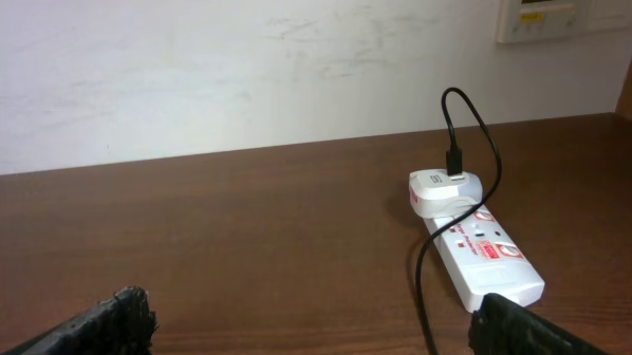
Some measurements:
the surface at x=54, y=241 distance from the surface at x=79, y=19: 33.3 centimetres
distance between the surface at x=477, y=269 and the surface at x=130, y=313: 27.6 centimetres
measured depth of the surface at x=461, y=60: 56.4 centimetres
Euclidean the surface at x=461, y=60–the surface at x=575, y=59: 19.3 centimetres
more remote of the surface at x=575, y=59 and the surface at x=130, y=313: The surface at x=575, y=59
